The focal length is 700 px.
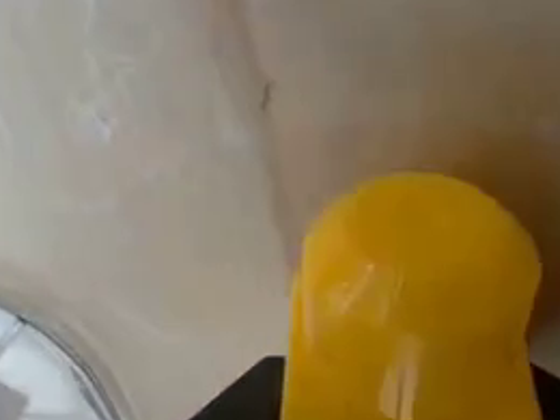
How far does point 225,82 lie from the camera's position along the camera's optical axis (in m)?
0.095

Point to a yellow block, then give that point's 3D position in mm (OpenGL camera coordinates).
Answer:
(410, 401), at (15, -21, -76)

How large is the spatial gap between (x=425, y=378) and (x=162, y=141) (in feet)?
0.172

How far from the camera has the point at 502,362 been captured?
7.6 cm

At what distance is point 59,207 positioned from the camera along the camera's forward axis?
0.119 metres

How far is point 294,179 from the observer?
101 millimetres

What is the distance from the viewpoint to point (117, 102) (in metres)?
0.102

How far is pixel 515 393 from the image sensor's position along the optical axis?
78mm

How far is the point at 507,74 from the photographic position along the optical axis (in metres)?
0.082

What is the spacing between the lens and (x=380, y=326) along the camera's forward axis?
0.240 feet

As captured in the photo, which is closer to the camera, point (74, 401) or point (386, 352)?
point (386, 352)

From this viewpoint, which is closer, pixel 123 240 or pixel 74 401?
pixel 123 240

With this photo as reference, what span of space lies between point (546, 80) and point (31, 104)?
0.072 meters

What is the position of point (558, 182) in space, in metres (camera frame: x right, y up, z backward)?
(0.036, 0.004, -0.088)

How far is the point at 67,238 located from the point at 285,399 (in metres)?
0.058

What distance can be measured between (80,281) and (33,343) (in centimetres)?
2.3

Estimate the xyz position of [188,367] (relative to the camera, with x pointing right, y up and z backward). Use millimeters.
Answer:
(-18, -31, -135)

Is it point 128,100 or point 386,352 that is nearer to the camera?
point 386,352
